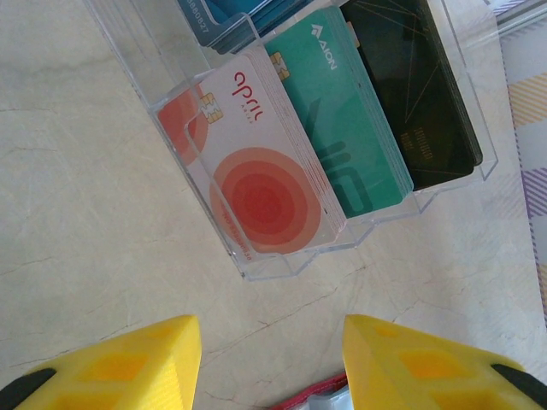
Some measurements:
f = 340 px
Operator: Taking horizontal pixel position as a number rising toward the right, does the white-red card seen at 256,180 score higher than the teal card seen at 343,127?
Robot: no
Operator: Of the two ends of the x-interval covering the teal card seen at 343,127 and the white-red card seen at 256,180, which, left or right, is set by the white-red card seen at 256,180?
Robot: left
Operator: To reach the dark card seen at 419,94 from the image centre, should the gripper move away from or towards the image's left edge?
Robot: away from
